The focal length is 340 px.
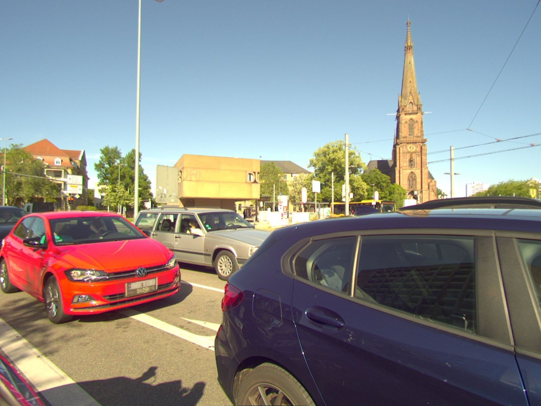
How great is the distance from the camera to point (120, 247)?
4806 millimetres

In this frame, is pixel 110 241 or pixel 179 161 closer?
pixel 110 241

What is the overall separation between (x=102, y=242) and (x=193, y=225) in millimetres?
3156

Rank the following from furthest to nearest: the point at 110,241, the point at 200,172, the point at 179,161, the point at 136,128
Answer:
the point at 179,161
the point at 200,172
the point at 136,128
the point at 110,241

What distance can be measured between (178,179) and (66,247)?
11.2m

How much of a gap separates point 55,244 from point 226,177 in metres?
34.9

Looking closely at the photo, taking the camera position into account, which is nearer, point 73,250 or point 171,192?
point 73,250

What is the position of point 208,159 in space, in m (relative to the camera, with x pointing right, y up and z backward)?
(-7.04, 4.85, -38.68)

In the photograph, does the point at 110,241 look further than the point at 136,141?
No

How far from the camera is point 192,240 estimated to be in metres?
7.28

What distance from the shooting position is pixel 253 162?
40673 mm

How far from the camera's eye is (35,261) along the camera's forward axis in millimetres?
4650

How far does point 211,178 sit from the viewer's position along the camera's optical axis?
127 ft

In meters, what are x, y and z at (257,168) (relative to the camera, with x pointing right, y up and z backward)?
(-1.61, 4.07, -40.90)

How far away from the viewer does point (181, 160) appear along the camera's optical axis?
39.2 m

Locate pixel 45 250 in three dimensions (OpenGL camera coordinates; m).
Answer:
(-3.13, -0.63, -4.72)

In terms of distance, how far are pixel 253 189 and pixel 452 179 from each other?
21148mm

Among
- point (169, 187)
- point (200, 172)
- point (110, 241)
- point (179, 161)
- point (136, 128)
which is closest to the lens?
point (110, 241)

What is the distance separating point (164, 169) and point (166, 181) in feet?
1.69

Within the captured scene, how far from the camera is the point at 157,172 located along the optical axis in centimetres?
1459

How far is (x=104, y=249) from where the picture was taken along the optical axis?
15.4ft

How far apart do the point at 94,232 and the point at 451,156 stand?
1220 inches

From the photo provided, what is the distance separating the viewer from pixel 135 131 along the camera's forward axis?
16376mm
